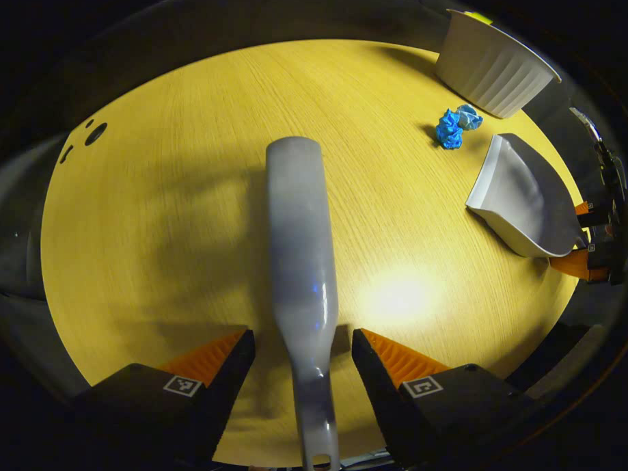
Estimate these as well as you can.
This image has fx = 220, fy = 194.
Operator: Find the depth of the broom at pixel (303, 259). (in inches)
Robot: About 4.3 in.
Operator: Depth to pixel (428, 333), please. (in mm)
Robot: About 150 mm.
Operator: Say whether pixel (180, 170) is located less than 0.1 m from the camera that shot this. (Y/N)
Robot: N.
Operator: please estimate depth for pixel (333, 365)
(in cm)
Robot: About 13.8 cm.
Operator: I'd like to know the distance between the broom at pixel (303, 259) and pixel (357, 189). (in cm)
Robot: About 9.7 cm.
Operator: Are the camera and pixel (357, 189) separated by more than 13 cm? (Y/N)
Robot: Y.
